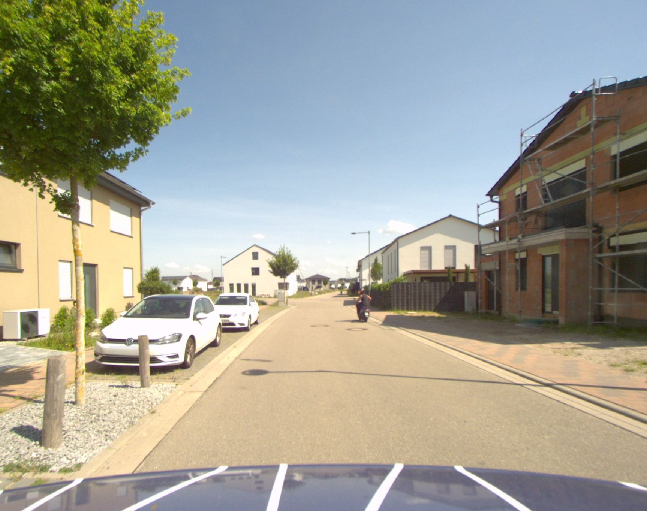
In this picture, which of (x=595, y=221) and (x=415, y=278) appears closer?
(x=595, y=221)

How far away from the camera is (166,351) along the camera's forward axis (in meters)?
5.77

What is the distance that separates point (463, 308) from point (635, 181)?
12610 millimetres

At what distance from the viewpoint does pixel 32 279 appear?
926cm

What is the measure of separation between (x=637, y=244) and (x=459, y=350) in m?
6.38

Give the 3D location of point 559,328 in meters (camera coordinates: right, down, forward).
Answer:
(7.86, 2.57, 12.39)

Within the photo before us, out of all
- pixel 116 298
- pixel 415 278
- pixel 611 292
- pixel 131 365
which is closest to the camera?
pixel 131 365

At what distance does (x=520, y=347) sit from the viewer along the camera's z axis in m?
9.11

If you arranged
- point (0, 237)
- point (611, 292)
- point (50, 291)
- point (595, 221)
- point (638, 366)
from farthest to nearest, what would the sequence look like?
point (595, 221)
point (611, 292)
point (50, 291)
point (0, 237)
point (638, 366)

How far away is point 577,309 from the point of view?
12.0 meters

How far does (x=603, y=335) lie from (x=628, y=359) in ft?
10.6

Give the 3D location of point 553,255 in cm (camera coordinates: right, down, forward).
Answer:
(850, 12, 1407)

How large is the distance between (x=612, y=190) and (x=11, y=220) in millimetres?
17081

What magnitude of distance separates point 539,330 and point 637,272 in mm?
2977

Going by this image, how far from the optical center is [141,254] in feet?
53.3

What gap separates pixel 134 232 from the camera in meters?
15.9

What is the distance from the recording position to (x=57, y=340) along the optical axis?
314 inches

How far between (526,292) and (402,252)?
52.8ft

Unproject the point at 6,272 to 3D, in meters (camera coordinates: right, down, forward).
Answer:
(-8.90, 0.45, 8.56)

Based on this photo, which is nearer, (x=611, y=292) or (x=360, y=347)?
(x=360, y=347)

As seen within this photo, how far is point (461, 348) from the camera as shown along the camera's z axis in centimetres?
910

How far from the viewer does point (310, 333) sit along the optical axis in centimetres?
1281

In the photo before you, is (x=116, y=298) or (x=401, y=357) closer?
(x=401, y=357)
